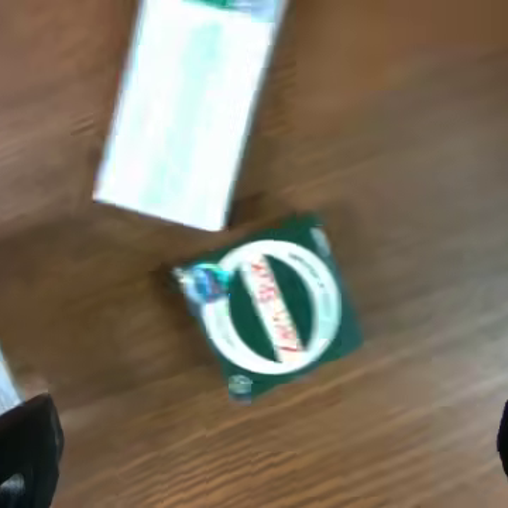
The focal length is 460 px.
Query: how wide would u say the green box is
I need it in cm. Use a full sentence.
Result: The width across the green box works out to 6.1 cm.
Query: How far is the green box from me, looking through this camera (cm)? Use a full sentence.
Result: The depth at the green box is 19.1 cm.
